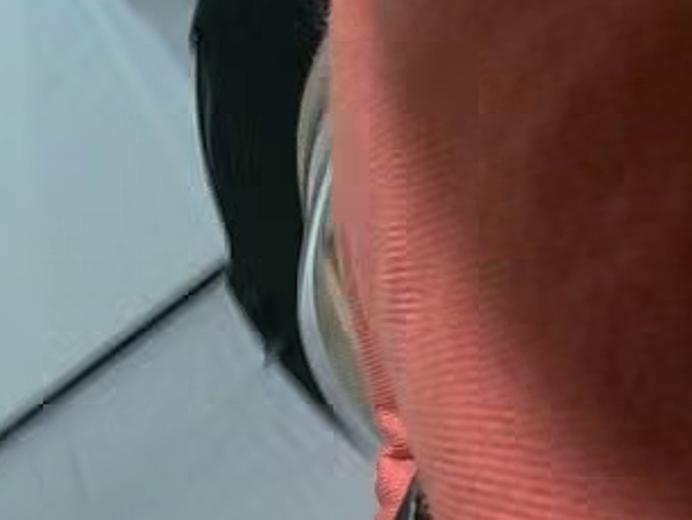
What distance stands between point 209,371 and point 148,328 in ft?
1.20

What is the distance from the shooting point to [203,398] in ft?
4.97

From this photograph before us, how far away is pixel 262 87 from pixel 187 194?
4.879 ft

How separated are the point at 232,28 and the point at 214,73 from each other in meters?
0.03

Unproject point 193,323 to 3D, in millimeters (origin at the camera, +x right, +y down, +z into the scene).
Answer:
(-295, 130, 1805)

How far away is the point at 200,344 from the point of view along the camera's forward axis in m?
1.71

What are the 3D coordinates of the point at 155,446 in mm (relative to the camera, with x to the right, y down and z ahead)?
(-308, 305, 1469)

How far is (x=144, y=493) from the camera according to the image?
136.7 cm

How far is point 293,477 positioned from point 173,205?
2.740 feet

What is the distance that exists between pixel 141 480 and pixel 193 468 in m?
0.12

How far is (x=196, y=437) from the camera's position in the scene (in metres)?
1.42

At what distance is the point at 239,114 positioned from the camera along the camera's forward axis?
0.42 m

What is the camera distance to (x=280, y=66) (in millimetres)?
393

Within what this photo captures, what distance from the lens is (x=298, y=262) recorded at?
0.46 metres

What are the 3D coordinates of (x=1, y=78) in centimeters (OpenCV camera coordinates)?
(-59.6, -31.0, 169.8)

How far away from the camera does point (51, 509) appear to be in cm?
149.7

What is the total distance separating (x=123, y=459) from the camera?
1.49 metres
